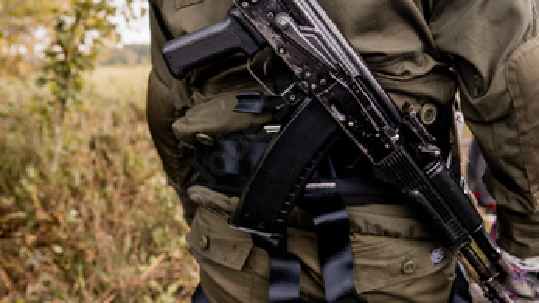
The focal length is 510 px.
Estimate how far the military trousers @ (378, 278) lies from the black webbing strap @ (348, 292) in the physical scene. Roughly 0.05 m
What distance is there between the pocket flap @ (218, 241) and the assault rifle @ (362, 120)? Roughly 0.29 m
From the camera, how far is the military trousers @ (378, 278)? Roughly 0.73 m
